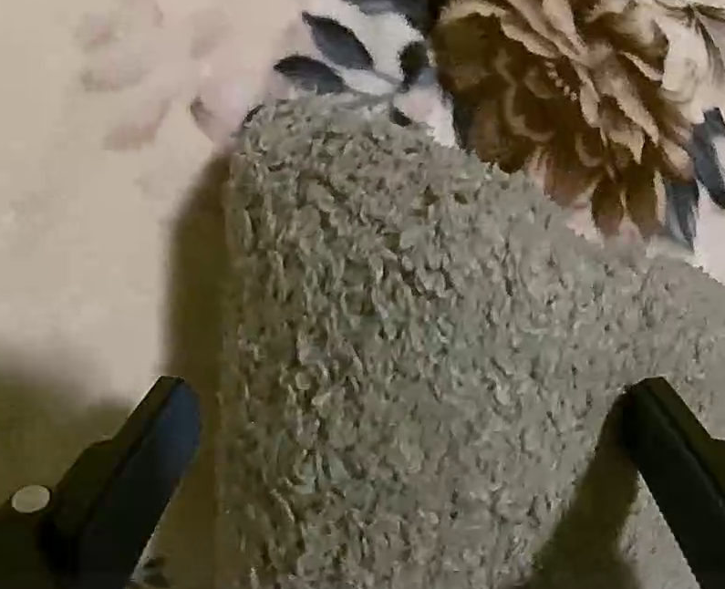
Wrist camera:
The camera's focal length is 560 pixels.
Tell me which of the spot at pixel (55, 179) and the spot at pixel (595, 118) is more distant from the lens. the spot at pixel (595, 118)
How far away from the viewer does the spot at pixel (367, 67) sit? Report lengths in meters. about 0.186 metres
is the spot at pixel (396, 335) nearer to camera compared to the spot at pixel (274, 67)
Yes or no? yes
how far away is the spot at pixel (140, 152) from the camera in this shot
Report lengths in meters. about 0.155 metres
